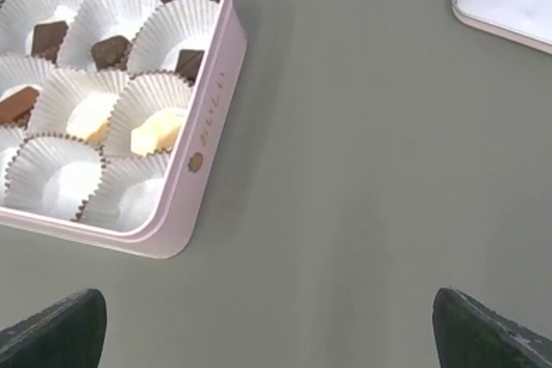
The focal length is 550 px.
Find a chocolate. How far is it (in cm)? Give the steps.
Position in the image: (107, 52)
Endpoints: (94, 58), (127, 47)
Size in pixels = sqrt((127 - 94)^2 + (58 - 47)^2) = 35 px
Real size: about 2.5 cm
Depth = focal length * real size / size in pixels = 550 * 2.5 / 35 = 39.3 cm
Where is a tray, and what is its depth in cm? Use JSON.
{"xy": [164, 234], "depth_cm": 32.8}
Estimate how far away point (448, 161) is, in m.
0.342
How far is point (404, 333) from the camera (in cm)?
31.7
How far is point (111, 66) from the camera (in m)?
0.386
